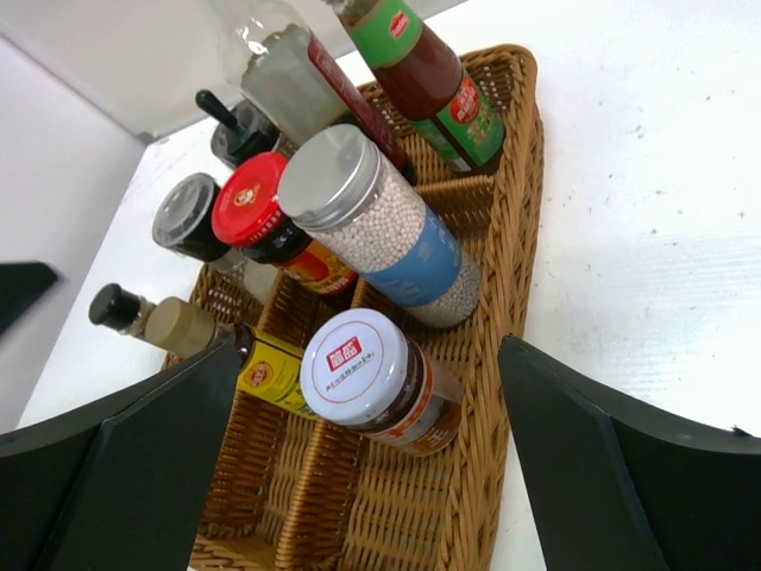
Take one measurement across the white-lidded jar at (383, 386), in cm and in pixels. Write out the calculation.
Physical size ≈ 5.5 cm
Opposite edges: (363, 434), (405, 336)
Size in pixels = √((405 − 363)² + (434 − 336)²) = 107 px
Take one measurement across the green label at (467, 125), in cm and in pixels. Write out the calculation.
Physical size ≈ 4.8 cm
Opposite edges: (439, 152), (489, 105)
Size in pixels = √((489 − 439)² + (152 − 105)²) = 69 px
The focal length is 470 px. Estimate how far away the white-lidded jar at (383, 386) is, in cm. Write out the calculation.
Distance = focal length × physical size / size in pixels = 470 × 5.5 / 107 = 24.2 cm
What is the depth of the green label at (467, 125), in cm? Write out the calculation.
Distance = focal length × physical size / size in pixels = 470 × 4.8 / 69 = 32.7 cm
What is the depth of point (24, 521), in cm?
6.1
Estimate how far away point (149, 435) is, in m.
0.093
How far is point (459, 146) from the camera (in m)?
0.338
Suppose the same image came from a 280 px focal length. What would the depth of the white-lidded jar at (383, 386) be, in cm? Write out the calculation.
Distance = focal length × physical size / size in pixels = 280 × 5.5 / 107 = 14.4 cm
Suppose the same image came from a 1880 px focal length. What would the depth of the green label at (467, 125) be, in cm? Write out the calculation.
Distance = focal length × physical size / size in pixels = 1880 × 4.8 / 69 = 130.8 cm
